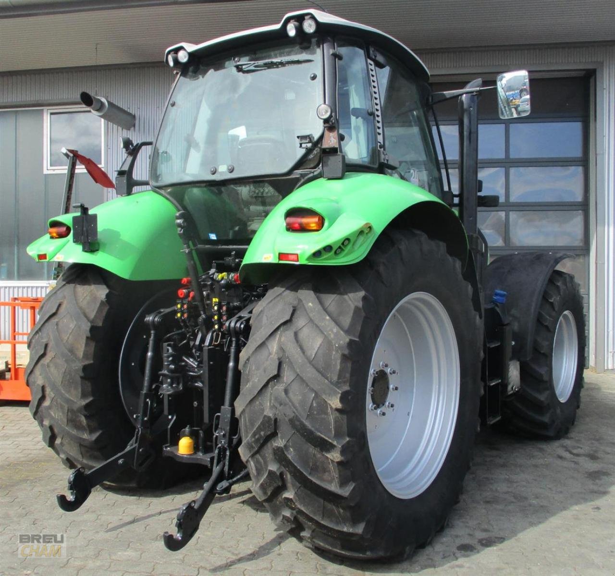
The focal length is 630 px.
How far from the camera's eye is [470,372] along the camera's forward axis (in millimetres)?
3240

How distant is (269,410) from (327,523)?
1.61ft

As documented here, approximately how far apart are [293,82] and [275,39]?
0.92 ft

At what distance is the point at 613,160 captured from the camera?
769cm

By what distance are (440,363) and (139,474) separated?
1732 millimetres

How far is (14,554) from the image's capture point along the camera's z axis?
9.17 ft

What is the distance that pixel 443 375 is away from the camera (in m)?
3.26

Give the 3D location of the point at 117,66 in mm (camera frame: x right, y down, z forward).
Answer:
(-2532, -2958, 8406)

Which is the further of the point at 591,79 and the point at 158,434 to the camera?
the point at 591,79

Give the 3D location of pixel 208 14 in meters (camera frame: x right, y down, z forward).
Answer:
(-1.12, -3.09, 7.14)

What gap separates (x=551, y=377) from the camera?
4637 mm

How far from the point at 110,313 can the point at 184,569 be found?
131 cm

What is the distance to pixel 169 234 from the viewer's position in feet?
11.2

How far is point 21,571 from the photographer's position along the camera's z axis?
2.63 metres

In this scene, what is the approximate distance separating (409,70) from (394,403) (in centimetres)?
211

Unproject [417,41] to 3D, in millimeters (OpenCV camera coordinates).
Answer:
(1336, -2985, 7641)

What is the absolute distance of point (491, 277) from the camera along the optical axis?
4785 millimetres

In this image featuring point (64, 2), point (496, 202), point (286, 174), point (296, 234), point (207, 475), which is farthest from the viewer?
point (64, 2)

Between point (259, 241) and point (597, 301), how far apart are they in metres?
6.44

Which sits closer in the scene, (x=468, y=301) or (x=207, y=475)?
(x=468, y=301)

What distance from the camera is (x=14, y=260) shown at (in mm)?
9133

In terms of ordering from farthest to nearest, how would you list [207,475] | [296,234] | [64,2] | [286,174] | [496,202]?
[64,2], [496,202], [207,475], [286,174], [296,234]

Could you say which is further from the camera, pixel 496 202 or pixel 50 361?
pixel 496 202
